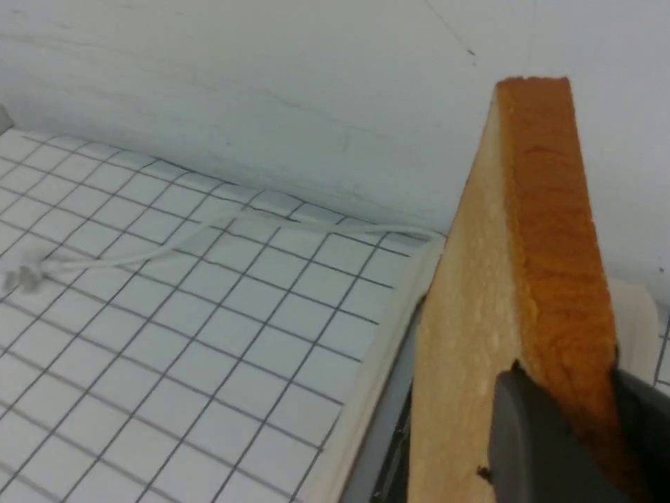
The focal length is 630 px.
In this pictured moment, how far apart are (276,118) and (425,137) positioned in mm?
144

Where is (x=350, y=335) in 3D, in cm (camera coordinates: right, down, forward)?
(1.3, 6.9, 51.5)

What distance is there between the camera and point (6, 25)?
656mm

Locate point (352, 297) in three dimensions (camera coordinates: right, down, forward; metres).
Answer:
(0.015, 0.040, 0.542)

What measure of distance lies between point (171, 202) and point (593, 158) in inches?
16.49

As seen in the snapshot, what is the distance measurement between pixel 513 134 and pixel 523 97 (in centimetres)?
1.4

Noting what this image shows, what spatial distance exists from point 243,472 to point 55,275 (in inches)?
11.59

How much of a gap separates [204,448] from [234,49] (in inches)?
12.40

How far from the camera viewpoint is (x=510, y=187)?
135mm

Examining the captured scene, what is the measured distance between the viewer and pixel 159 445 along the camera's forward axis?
0.473 meters

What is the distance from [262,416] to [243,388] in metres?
0.032

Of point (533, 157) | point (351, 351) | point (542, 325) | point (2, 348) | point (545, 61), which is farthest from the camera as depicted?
point (2, 348)

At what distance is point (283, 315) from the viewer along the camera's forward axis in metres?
0.541

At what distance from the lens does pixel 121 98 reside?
2.138 feet

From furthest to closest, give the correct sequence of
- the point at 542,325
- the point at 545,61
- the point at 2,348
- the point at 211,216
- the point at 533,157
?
the point at 211,216 → the point at 2,348 → the point at 545,61 → the point at 533,157 → the point at 542,325

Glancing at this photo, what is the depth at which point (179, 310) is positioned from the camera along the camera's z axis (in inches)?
22.08

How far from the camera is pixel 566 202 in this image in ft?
0.419

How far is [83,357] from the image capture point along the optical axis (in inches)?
21.13

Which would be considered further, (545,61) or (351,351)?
(351,351)

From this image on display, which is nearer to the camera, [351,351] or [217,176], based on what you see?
[351,351]

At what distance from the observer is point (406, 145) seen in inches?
19.26

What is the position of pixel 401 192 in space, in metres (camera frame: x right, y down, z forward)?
(0.056, -0.049, 0.533)

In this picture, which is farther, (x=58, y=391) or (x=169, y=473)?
(x=58, y=391)
